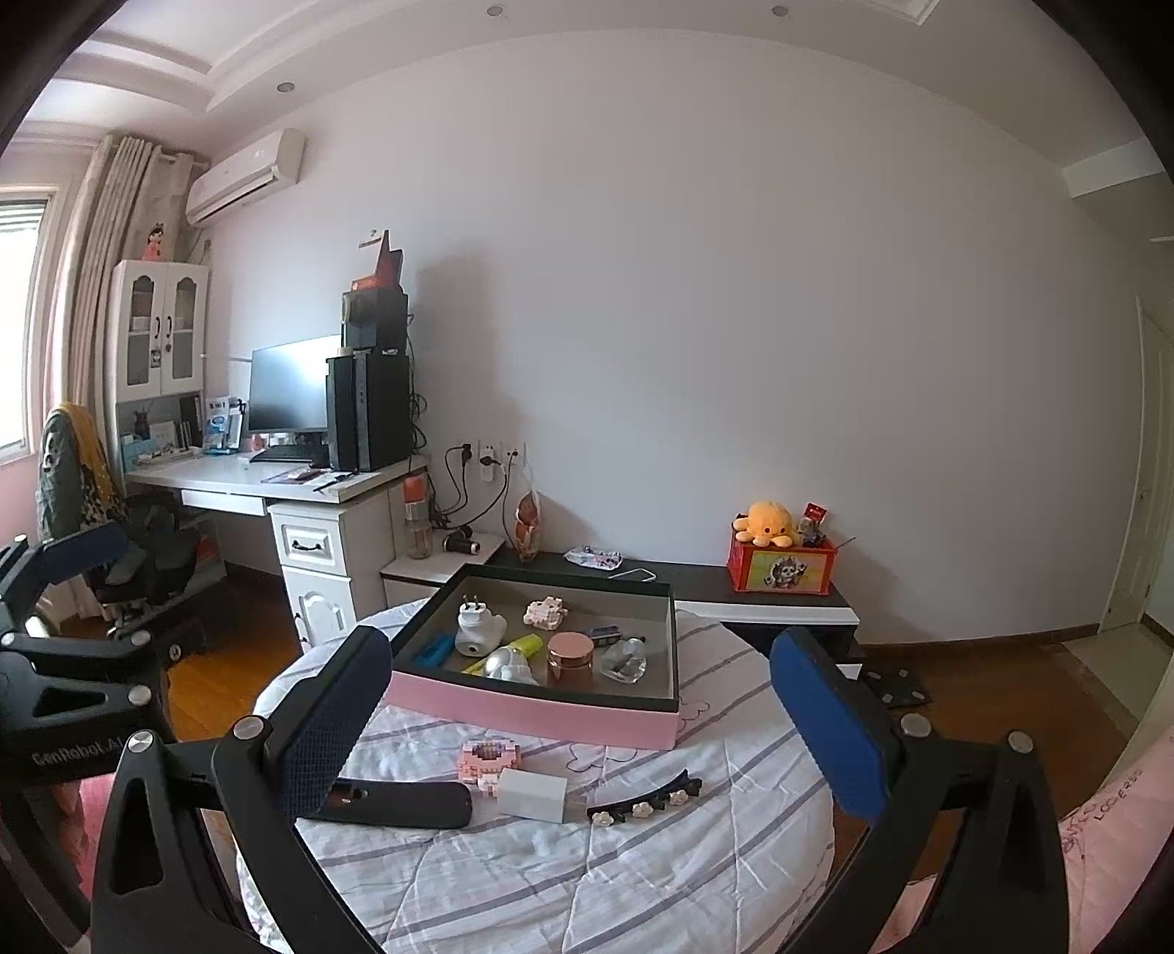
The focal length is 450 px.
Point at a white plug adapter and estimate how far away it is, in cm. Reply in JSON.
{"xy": [478, 628], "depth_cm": 46.6}
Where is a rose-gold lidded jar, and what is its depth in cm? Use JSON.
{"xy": [571, 654], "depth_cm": 40.8}
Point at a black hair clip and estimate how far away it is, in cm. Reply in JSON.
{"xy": [649, 802], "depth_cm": 28.2}
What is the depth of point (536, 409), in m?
1.487
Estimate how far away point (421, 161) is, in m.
1.326
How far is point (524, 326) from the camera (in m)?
1.426
